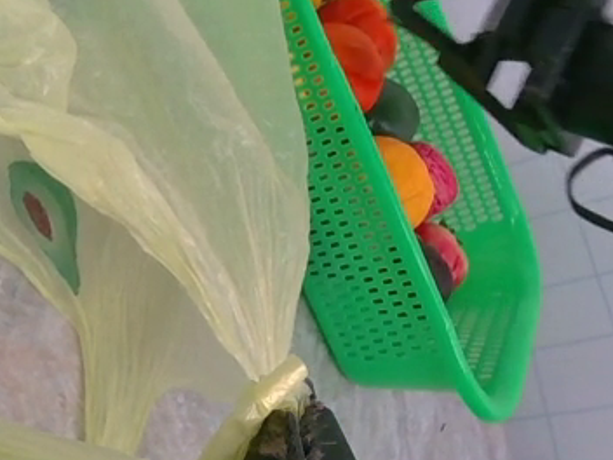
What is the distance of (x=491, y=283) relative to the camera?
0.571 m

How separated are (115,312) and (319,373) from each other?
17.1 cm

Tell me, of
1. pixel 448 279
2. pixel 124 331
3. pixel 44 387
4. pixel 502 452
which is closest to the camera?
pixel 44 387

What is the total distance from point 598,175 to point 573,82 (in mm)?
465

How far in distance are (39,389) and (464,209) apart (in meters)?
0.427

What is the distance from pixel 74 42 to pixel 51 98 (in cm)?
2.2

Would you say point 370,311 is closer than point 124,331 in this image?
No

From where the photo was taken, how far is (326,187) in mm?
394

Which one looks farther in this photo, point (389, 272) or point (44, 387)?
point (389, 272)

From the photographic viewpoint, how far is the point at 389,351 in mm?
415

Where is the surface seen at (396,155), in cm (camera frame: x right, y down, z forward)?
(6.1, -5.1, 47.1)

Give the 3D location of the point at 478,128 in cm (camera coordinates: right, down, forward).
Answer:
(14.5, -8.6, 58.0)

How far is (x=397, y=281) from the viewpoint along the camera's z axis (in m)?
0.390

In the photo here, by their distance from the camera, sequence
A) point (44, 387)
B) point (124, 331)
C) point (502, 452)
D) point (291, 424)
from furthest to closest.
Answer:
point (502, 452) > point (124, 331) > point (44, 387) > point (291, 424)

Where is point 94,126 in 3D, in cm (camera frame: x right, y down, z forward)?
(-6.4, -3.1, 20.3)

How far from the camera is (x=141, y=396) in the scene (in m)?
0.305

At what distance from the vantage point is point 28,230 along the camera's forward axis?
0.914 ft

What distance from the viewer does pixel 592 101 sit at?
32.4cm

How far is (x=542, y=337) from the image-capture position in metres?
0.767

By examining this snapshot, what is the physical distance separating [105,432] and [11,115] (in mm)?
146

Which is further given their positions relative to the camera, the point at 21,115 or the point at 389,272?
the point at 389,272

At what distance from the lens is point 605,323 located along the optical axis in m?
0.735

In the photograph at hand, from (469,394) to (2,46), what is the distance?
293 millimetres
